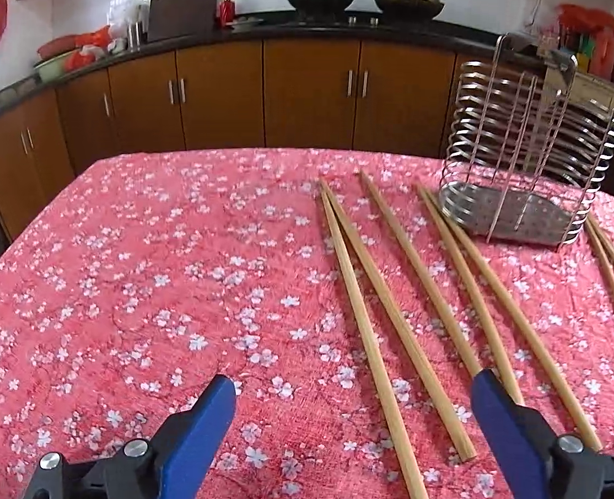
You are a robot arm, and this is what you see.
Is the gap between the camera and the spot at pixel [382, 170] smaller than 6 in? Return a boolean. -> False
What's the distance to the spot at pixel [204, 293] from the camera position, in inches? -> 8.1 in
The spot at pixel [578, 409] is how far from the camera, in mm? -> 121 mm
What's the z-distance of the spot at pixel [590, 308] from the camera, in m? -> 0.183 m
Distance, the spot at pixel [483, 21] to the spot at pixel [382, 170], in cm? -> 178.9 cm
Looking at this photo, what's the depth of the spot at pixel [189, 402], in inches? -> 5.8 in
